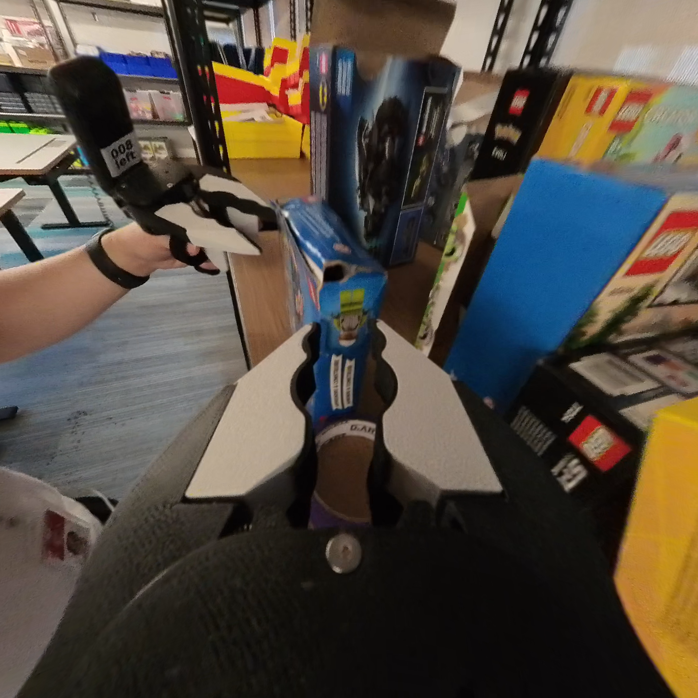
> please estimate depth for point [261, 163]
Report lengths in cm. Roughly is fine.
95 centimeters
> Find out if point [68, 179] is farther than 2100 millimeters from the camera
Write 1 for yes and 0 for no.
1
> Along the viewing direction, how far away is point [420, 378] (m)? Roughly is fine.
0.10 meters
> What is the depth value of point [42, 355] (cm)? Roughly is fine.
179 centimeters
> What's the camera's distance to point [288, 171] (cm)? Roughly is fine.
92 centimeters
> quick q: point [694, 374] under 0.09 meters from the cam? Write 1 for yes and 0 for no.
0
